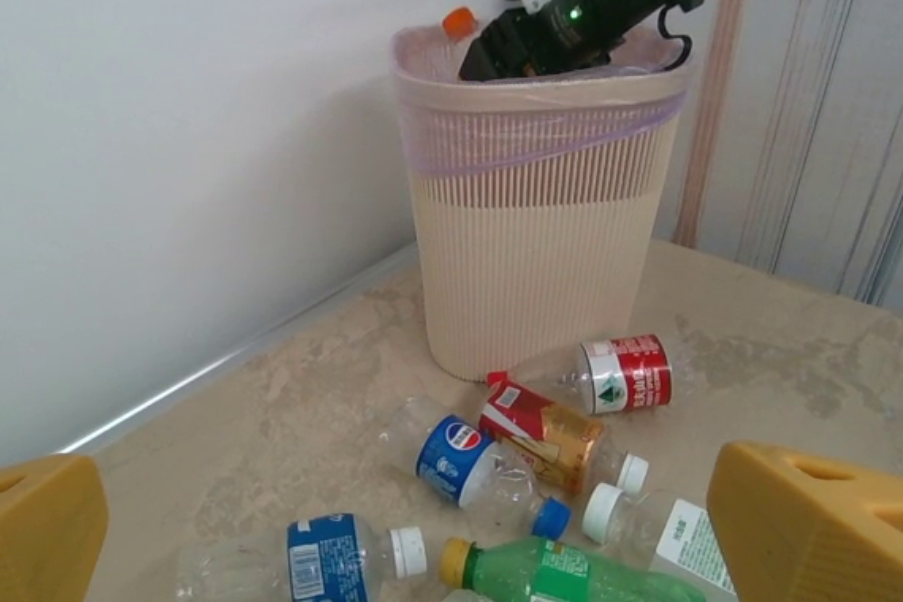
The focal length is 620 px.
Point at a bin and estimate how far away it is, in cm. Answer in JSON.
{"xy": [536, 175], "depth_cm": 47.1}
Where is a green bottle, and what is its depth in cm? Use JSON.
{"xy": [556, 586], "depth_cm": 36.6}
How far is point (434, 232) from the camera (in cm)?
54.6
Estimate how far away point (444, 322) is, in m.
0.598
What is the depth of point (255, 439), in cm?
56.5
